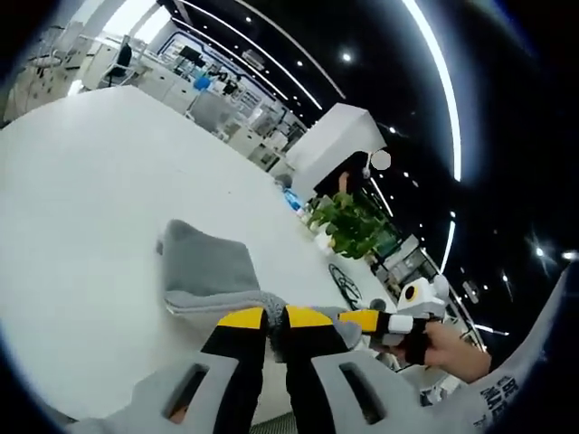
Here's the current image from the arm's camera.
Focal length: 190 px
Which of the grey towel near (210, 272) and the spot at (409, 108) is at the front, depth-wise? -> grey towel near (210, 272)
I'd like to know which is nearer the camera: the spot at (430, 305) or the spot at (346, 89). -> spot at (430, 305)
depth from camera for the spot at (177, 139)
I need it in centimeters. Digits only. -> 58.2
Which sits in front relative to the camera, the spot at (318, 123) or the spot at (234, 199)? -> spot at (234, 199)
